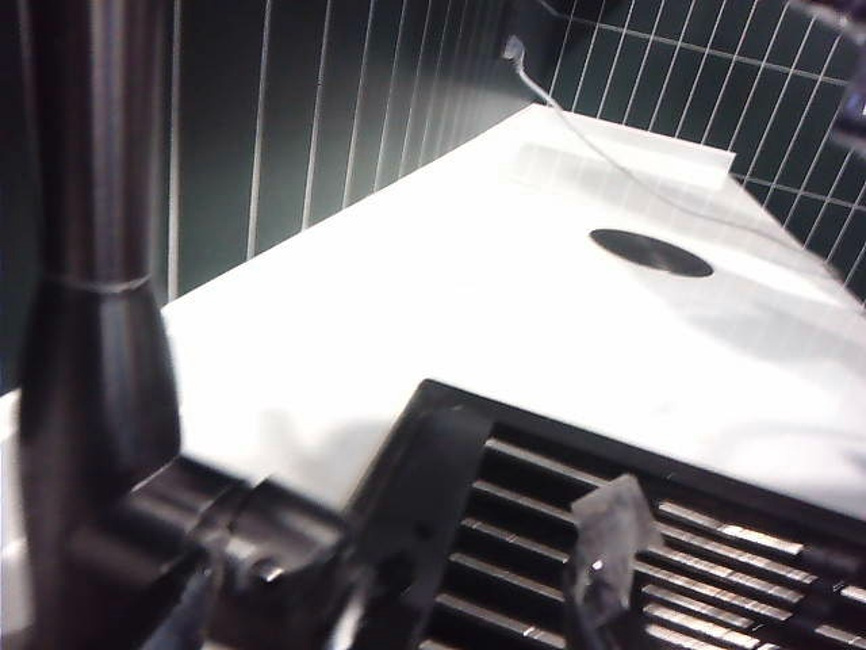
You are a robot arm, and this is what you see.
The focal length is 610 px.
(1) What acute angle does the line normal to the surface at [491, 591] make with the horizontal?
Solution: 84°.
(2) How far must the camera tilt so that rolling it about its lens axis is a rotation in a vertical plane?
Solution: 26°.
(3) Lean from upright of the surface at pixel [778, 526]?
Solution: 63°.
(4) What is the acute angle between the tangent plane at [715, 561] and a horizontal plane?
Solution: 65°.
